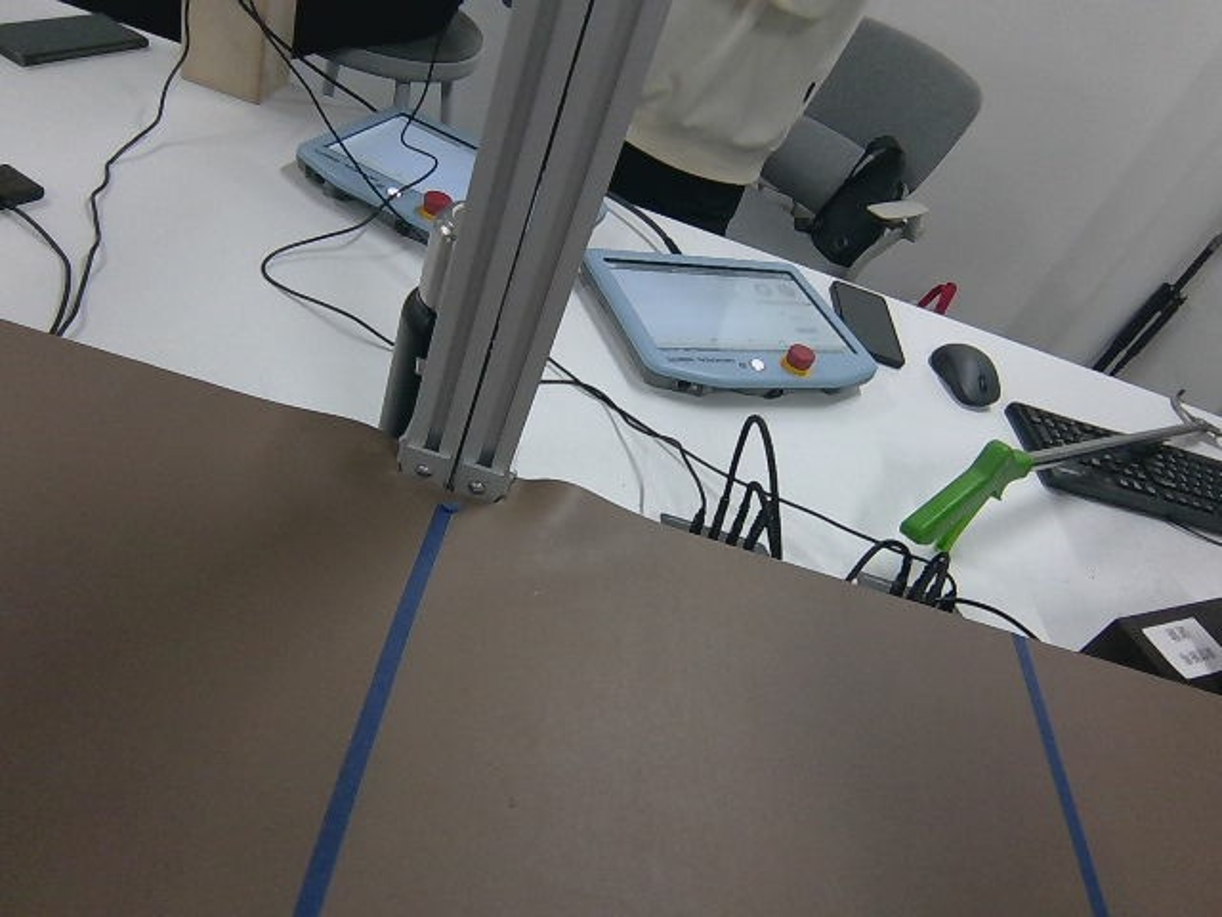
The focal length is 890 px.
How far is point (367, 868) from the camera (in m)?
0.36
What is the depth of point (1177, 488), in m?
0.92
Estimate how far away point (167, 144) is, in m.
0.82
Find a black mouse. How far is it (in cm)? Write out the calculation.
Position in the image: (965, 367)
Edge pixels: (946, 344), (989, 402)
Span in pixels = √((989 - 946)² + (402 - 344)²) = 72 px
True span ≈ 8.0 cm
Depth = focal length · true span / span in pixels = 890 · 8.0 / 72 = 98.9 cm
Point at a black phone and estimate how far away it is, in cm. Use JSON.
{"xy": [863, 310], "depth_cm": 99.0}
